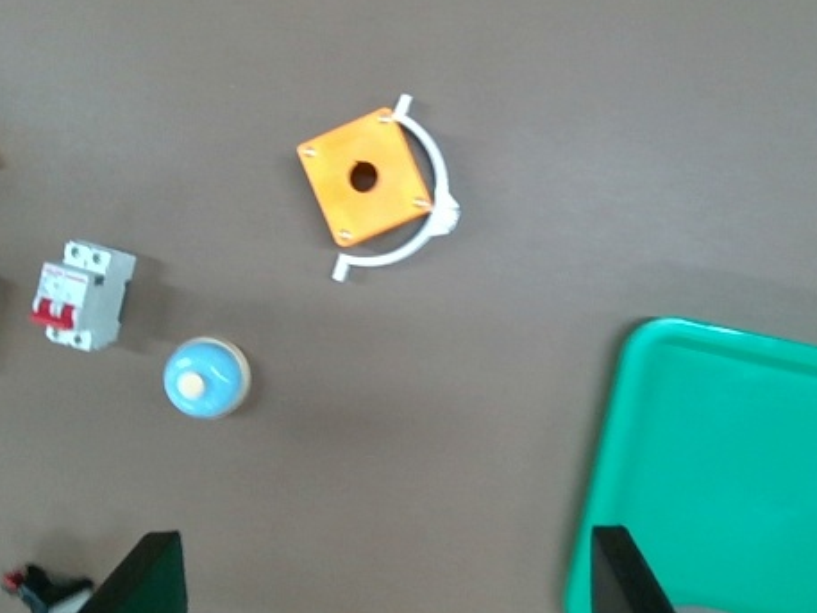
1. When the breaker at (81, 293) is moved to the green tray at (805, 490), does it go right or left in the photo?
right
2. To get the green tray at (805, 490) onto the breaker, is the required image direction down or up?
up
3. Compared with 0.1 m, is the breaker wider?
No.
